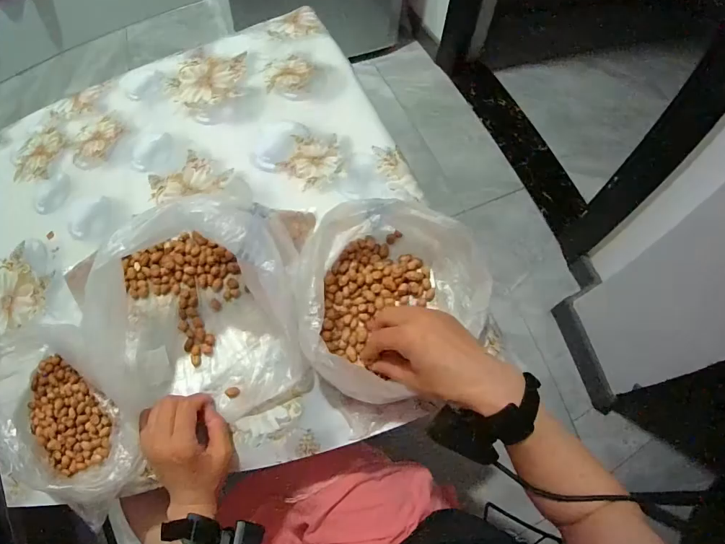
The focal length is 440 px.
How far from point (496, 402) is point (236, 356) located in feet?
0.845

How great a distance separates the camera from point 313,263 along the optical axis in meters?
0.393

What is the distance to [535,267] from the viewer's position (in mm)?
1076

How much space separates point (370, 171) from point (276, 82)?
0.672 feet

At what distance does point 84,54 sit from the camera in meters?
1.246

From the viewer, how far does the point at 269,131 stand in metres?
0.551

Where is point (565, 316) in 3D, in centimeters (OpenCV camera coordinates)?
(49.4, 11.8, 99.3)

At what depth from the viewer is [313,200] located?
0.514 metres

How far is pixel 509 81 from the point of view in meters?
1.336

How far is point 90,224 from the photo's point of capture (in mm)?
486

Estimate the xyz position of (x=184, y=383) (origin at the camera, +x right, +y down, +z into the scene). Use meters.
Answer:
(-0.182, 0.120, 0.425)

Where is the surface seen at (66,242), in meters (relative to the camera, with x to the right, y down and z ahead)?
(-0.383, -0.029, 0.479)

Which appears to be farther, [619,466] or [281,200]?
[619,466]

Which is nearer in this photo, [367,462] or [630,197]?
[367,462]

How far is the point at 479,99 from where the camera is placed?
1297 millimetres

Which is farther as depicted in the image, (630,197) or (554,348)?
(554,348)

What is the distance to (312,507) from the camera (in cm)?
49.7

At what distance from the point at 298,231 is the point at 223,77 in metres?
0.293

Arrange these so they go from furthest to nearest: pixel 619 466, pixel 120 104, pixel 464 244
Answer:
pixel 619 466 → pixel 120 104 → pixel 464 244

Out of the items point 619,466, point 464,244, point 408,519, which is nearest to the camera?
point 464,244

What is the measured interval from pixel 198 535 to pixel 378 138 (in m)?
0.508

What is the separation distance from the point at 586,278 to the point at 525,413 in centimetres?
79.9

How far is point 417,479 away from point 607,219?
762 mm
